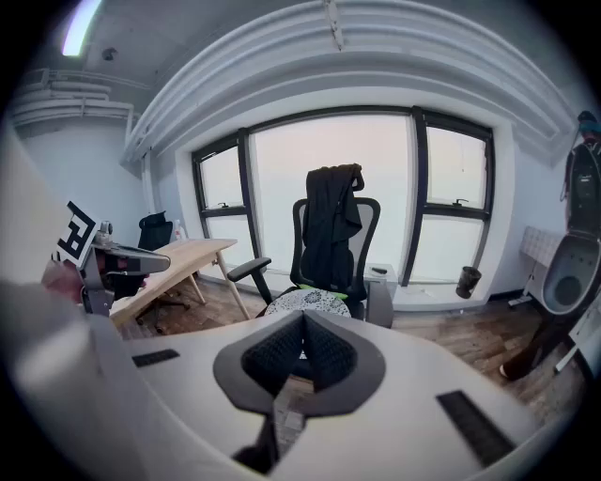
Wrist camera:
Prompt: So how far is the surface at (282, 144) from the surface at (236, 224)?
Response: around 1.06 m

Prompt: So how far is the surface at (342, 151) from the surface at (341, 133)?
Response: around 0.16 m

Prompt: So how far is the surface at (395, 210) from the surface at (206, 298)?
Response: around 2.21 m

Prompt: Is the surface at (282, 144) further away from the camera than the surface at (206, 298)? Return a boolean.
Response: false

Prompt: whether the surface at (342, 151) is farther from the viewer than the surface at (255, 204)
Return a boolean.
Response: false

Prompt: Could you estimate how far the surface at (236, 224) is from the camera?
Response: around 1.66 m

Prompt: What depth does the camera see the surface at (341, 133) at?
Response: around 1.04 m

Prompt: Estimate the camera's range to the surface at (395, 210).
Response: around 1.13 m

